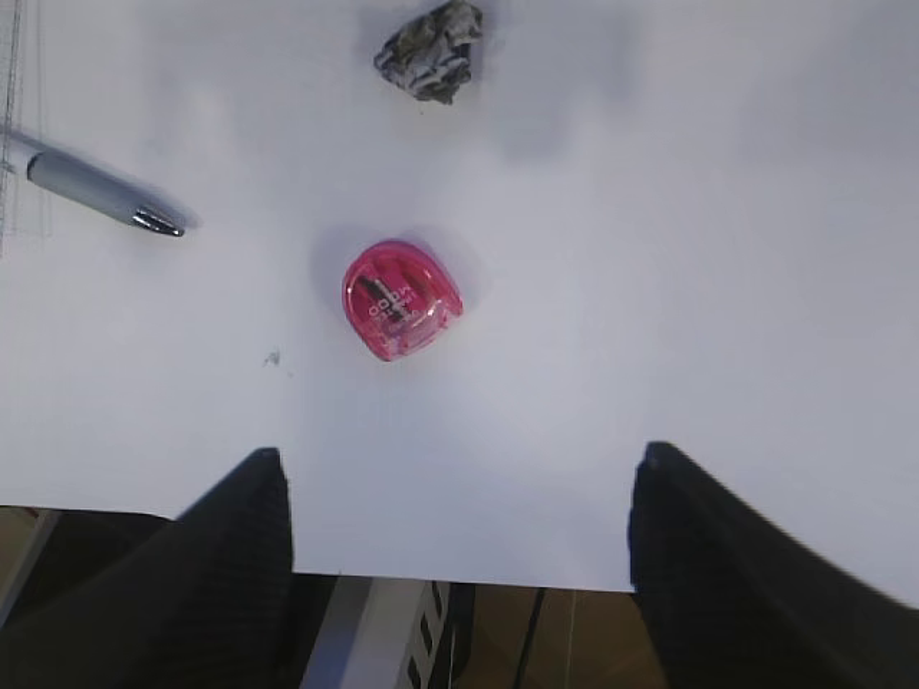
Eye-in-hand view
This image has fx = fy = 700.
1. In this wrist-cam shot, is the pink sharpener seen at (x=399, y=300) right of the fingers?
no
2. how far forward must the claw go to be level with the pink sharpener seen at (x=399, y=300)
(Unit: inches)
about 5.1 in
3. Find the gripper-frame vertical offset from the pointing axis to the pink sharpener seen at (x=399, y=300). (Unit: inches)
down: 1.0 in
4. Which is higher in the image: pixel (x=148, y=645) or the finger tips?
the finger tips
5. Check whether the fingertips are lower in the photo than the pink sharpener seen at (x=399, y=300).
yes
